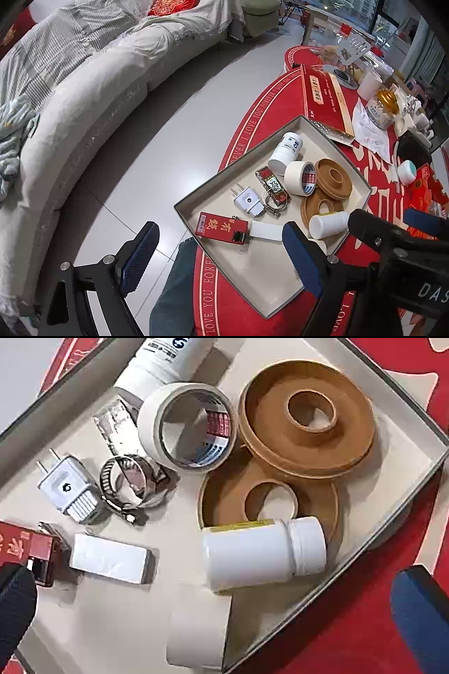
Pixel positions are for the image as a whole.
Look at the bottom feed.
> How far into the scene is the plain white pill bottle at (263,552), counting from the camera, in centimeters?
Approximately 20.8 cm.
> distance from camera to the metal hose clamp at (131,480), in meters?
Approximately 0.268 m.
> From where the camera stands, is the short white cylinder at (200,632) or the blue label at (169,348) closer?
The short white cylinder.
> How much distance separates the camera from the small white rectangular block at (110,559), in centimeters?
Approximately 25.5 cm.
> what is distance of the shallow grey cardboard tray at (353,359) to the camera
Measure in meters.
Approximately 0.261 m.
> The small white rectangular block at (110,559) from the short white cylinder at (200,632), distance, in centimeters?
Approximately 8.1 cm.
